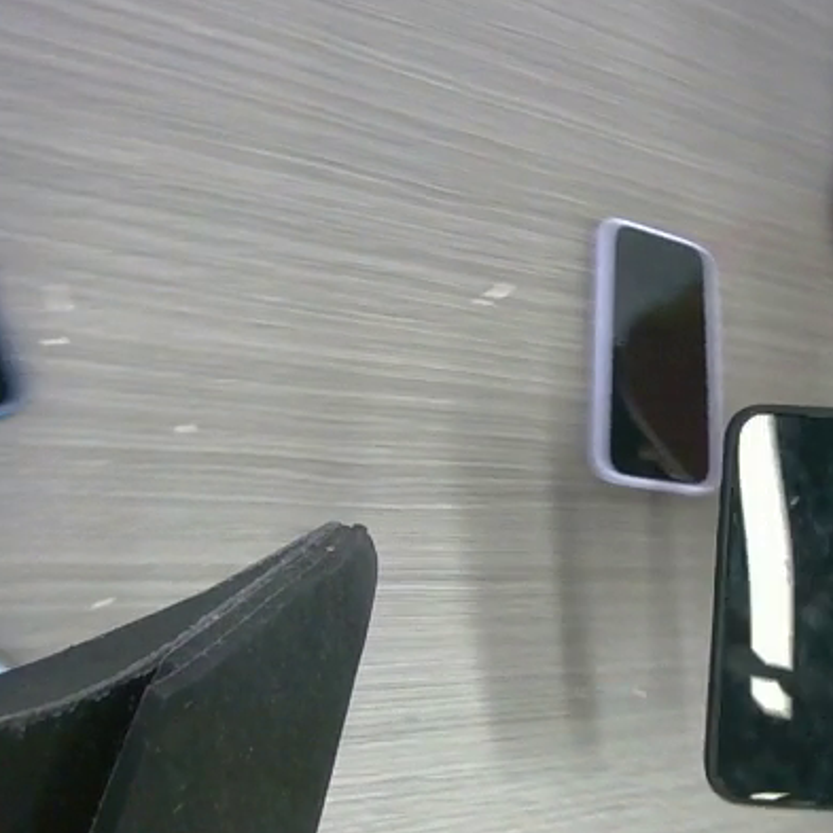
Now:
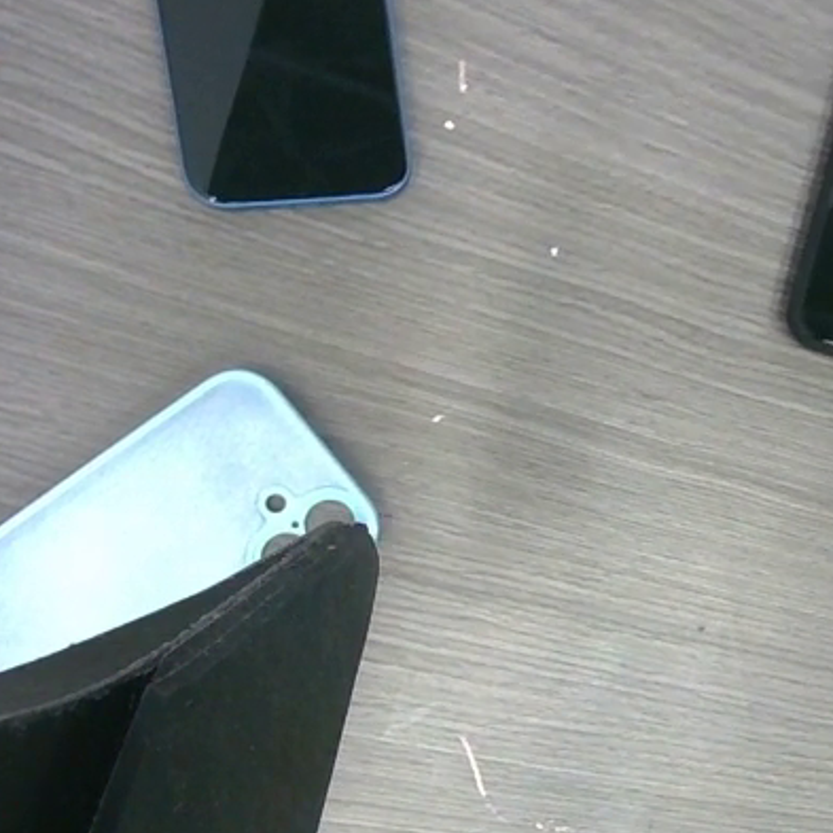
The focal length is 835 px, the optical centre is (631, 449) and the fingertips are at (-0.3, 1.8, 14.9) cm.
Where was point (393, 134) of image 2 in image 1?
out of view
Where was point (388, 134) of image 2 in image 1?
out of view
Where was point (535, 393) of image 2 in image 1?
[200, 557]
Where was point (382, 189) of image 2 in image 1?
out of view
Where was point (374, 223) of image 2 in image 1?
out of view
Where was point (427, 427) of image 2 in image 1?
[94, 613]
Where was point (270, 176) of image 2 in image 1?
out of view
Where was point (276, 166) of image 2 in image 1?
out of view
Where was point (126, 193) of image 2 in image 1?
out of view
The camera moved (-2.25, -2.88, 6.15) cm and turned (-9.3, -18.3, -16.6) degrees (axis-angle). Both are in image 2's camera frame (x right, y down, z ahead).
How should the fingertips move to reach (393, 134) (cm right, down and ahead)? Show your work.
In image 1: out of view, so can't triangulate
Depth ≈ 27.5 cm
Right of the camera = (x - centre x) · depth / focal length = (393 - 631) · 27.5 / 835 = -7.8 cm
Down from the camera = (y - centre y) · depth / focal length = (134 - 449) · 27.5 / 835 = -10.4 cm
From the fingertips = (right, down, depth) - fingertips = (-7.8, -10.4, 27.5) - (-0.3, 1.8, 14.9) = (-7.5, -12.2, 12.6) cm
If I closed now, would that point be between the fingertips? no
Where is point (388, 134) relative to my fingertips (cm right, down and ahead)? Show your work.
In image 1: out of view, so can't triangulate
Depth ≈ 27.4 cm
Right of the camera = (x - centre x) · depth / focal length = (388 - 631) · 27.4 / 835 = -8.0 cm
Down from the camera = (y - centre y) · depth / focal length = (134 - 449) · 27.4 / 835 = -10.3 cm
From the fingertips = (right, down, depth) - fingertips = (-8.0, -10.3, 27.4) - (-0.3, 1.8, 14.9) = (-7.7, -12.1, 12.5) cm
If I closed now, would that point be between the fingertips? no
